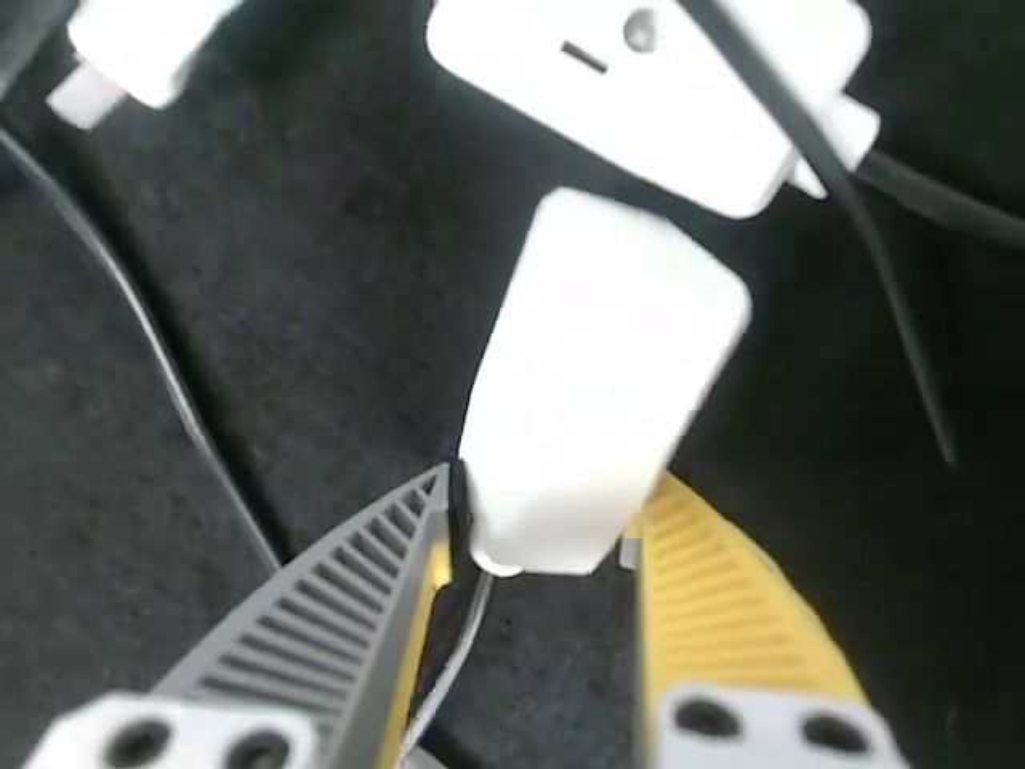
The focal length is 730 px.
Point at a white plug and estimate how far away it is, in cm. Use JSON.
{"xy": [601, 377], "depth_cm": 9.6}
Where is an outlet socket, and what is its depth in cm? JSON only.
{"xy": [641, 79], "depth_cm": 9.7}
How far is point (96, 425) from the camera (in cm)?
13.8
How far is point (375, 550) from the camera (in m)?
0.101
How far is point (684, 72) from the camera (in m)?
0.096
